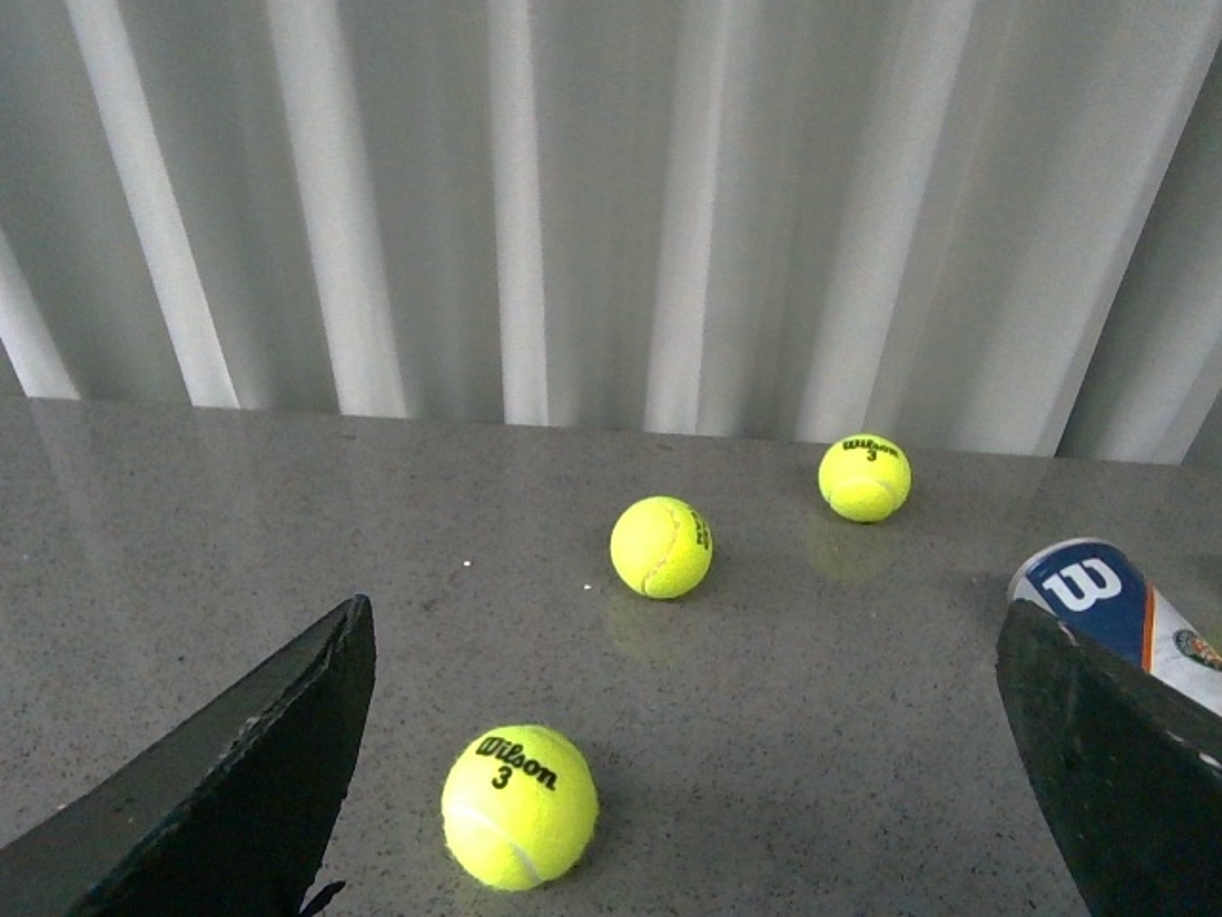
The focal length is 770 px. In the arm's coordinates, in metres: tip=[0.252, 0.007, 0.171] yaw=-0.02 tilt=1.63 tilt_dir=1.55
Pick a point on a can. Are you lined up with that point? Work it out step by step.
Can: at (1083, 581)
Where the gripper would land if lowered straight down: below the picture
Offset right in the picture ≈ 0.260 m
Offset up in the picture ≈ 0.264 m
Picture right, in the arm's axes = (cos(yaw), sin(yaw)) = (cos(-0.02), sin(-0.02)) = (1.000, -0.020)
Picture up, in the arm's axes = (-sin(yaw), cos(yaw)) = (0.020, 1.000)
Move = offset right * picture right + offset up * picture up = 0.260 * (1.000, -0.020) + 0.264 * (0.020, 1.000) = (0.265, 0.259) m
New position = tip + move = (0.252, 0.007) + (0.265, 0.259) = (0.517, 0.266) m
Distance to move = sqrt(0.265^2 + 0.259^2) = 0.371 m
Lined up (within 0.02 m)? 0.371 >= 0.02, so no
